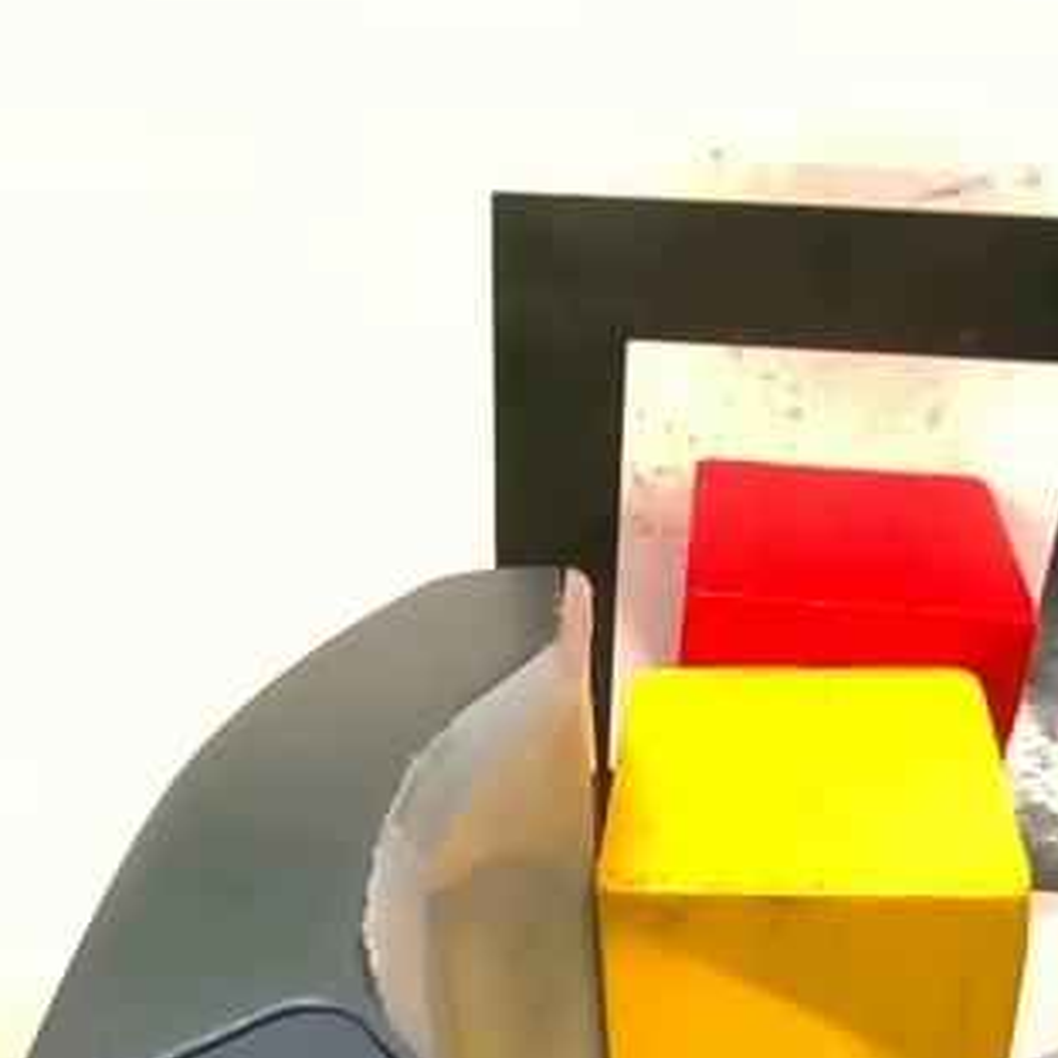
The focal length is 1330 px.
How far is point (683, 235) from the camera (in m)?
0.160
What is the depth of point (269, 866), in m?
0.083
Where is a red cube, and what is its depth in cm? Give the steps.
Pixel: (863, 571)
Endpoints: (690, 538), (1036, 621)
Size in pixels = √((1036 - 690)² + (621 - 538)²) = 356 px
Actual size ≈ 4.1 cm
Distance from the camera = focal length × actual size / size in pixels = 1330 × 4.1 / 356 = 15.3 cm
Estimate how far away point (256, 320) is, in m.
0.173
